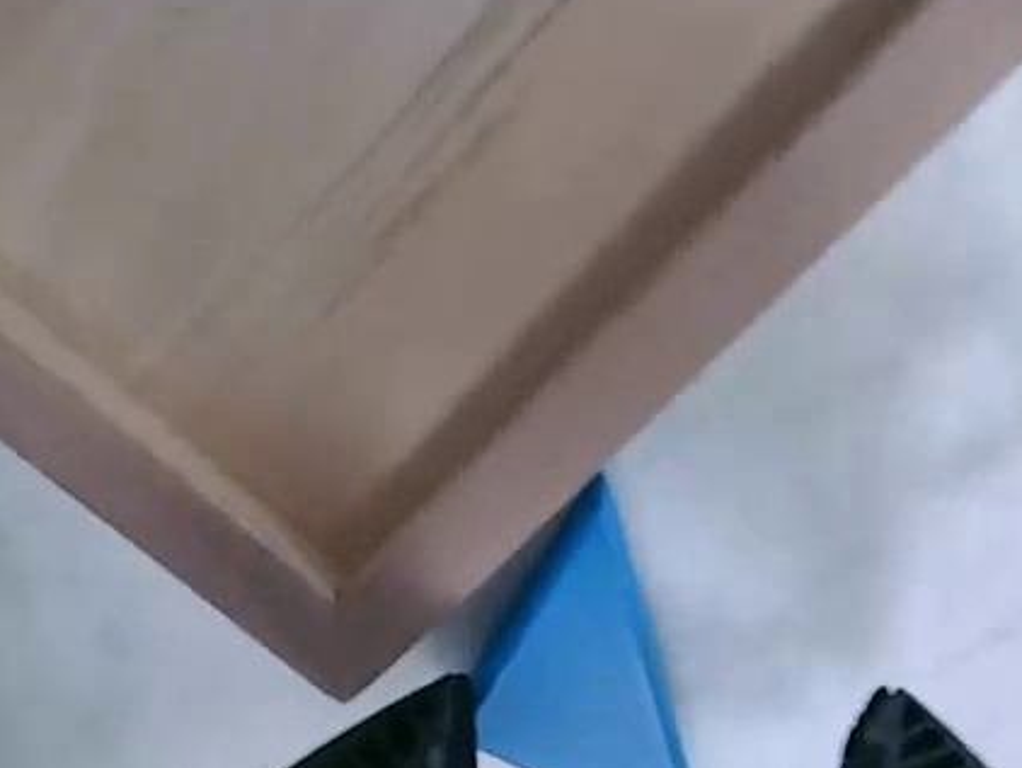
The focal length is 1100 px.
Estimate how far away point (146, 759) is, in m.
0.141
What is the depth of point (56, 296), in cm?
11.5
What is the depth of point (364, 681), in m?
0.127
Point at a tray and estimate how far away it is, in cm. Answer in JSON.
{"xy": [335, 287], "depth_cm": 11.4}
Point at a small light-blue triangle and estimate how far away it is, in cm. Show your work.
Pixel: (587, 677)
Edge pixels: (477, 704), (661, 659)
Span in the image = √((661 − 477)² + (704 − 659)²) = 189 px
True span ≈ 2.2 cm
Depth = focal length × true span ÷ span in the image = 1100 × 2.2 ÷ 189 = 12.8 cm
